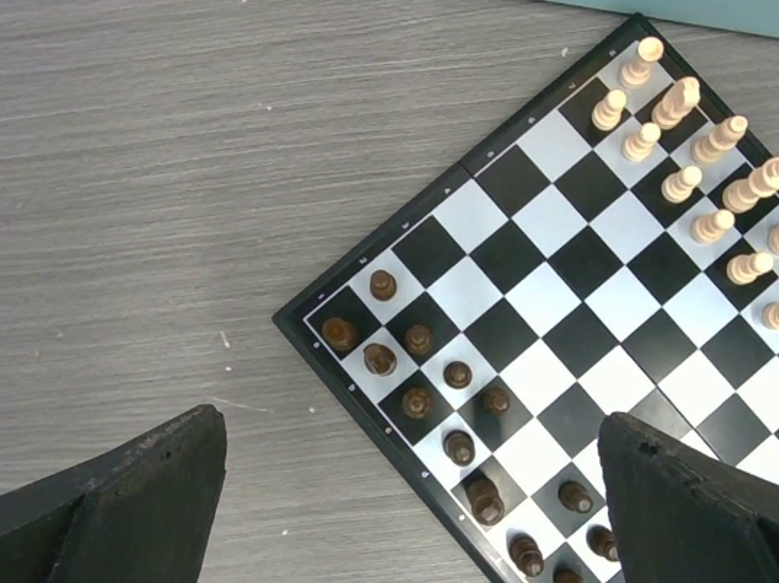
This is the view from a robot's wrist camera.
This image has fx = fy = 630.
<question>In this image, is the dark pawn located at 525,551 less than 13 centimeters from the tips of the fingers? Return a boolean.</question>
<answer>False</answer>
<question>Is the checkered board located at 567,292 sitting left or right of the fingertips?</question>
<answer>Right</answer>
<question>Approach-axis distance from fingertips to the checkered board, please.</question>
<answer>17.1 centimeters</answer>
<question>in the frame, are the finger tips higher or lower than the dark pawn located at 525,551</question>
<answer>Higher</answer>
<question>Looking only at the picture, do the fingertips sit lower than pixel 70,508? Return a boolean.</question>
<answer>False</answer>
